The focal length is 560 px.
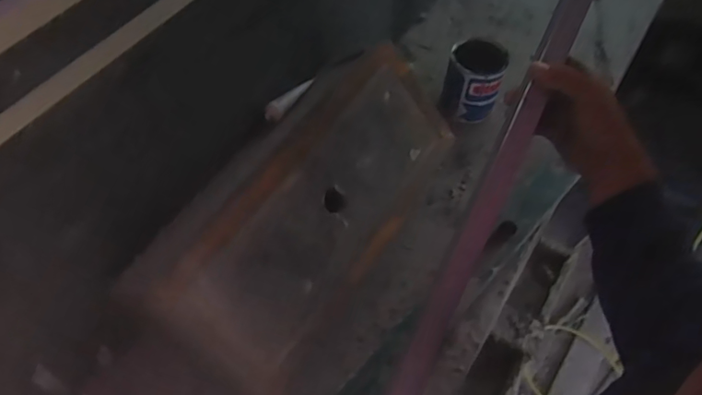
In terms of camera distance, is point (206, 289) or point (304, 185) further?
point (304, 185)

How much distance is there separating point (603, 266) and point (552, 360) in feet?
3.648

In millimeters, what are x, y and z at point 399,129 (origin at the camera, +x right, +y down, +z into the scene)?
(72, -101, 832)

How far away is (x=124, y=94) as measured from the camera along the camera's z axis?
56.3cm

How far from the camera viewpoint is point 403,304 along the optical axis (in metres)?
0.832

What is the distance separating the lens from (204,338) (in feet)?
2.032

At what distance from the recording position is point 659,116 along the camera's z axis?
1.807 meters

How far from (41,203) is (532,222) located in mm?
693

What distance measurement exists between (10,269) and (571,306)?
1485 millimetres

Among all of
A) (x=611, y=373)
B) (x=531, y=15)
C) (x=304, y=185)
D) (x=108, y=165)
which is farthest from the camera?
(x=611, y=373)

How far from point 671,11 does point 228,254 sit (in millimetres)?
1317

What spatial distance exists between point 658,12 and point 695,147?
64.3cm

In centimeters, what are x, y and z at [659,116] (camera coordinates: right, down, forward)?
(100.3, -26.2, 180.7)

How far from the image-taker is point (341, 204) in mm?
746

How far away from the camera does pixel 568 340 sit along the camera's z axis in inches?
61.59

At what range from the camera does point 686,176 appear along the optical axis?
184.6cm

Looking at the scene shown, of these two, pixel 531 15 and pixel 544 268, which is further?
pixel 544 268

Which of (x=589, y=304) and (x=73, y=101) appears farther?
(x=589, y=304)

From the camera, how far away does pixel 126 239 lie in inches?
26.43

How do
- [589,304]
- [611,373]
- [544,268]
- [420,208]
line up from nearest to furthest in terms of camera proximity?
1. [420,208]
2. [544,268]
3. [611,373]
4. [589,304]

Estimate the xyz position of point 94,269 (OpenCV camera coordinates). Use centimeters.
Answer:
(-30.1, 8.5, 65.0)

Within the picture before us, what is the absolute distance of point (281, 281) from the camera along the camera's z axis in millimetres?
682

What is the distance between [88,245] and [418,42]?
2.539 ft
